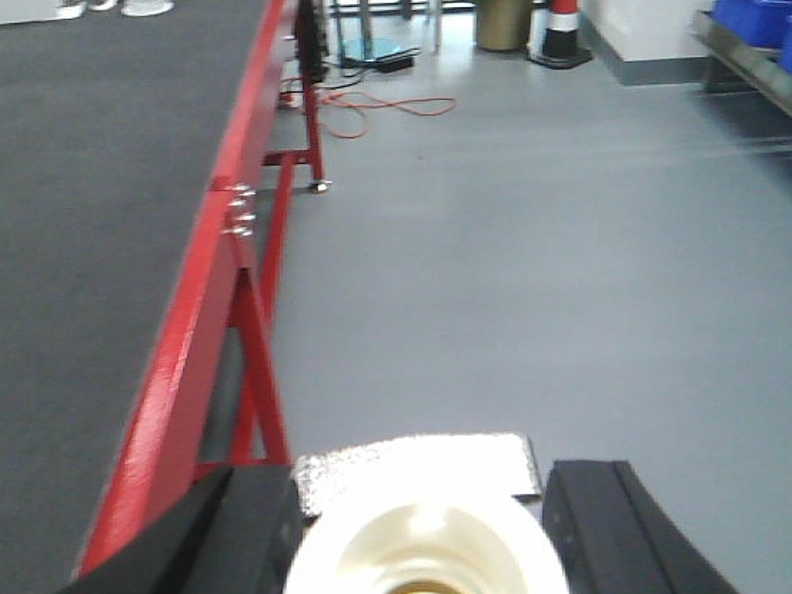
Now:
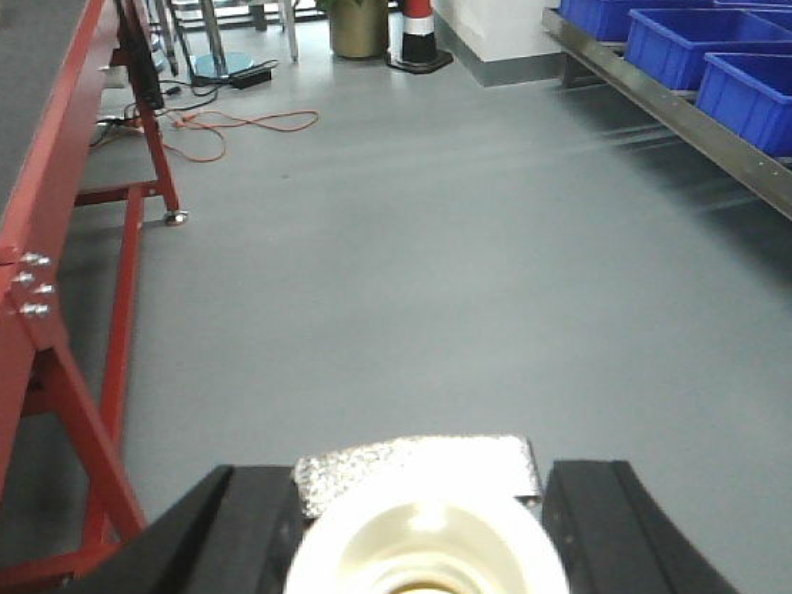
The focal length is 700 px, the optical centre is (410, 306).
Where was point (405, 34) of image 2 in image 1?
[548, 30]
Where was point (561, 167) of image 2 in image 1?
[697, 170]
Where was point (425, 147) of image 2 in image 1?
[559, 140]
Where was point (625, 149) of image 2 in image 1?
[767, 157]
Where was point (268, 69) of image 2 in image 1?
[412, 56]
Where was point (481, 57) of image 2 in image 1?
[623, 57]
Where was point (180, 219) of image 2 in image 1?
[323, 188]
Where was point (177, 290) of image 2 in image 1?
[316, 251]
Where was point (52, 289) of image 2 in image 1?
[253, 218]
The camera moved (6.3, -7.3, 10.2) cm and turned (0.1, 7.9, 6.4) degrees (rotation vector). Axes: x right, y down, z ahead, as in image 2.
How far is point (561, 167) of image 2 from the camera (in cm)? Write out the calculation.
Match in image 1: (697, 170)
Lens distortion: small
Corrected for the turn = (697, 170) rotated by (-0.1, -7.9, -6.4) degrees = (574, 153)
Parallax in y = 153 − 167 = -14 px
Pixels from centre = 153 − 306 = -153 px
Depth = (focal length × move down − pixels from centre × move ahead) / parallax = (700 × (-7.3) − (-153) × 10.2) / (-14) = (-5110 − (-1560.6)) / (-14) = -3549.4 / (-14) = 253.5 cm
